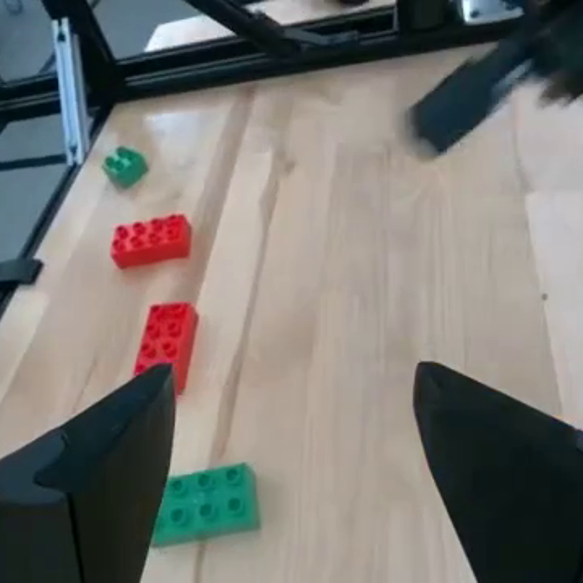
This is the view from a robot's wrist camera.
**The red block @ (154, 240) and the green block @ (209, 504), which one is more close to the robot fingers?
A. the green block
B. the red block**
A. the green block

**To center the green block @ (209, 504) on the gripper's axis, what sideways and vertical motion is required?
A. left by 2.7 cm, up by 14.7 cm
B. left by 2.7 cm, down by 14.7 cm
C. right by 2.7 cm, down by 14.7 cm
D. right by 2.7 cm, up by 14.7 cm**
B. left by 2.7 cm, down by 14.7 cm

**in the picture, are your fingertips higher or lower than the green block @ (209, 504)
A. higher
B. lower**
A. higher

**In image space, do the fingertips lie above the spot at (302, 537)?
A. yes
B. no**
A. yes

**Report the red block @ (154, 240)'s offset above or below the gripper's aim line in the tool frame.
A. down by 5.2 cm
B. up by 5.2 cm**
A. down by 5.2 cm

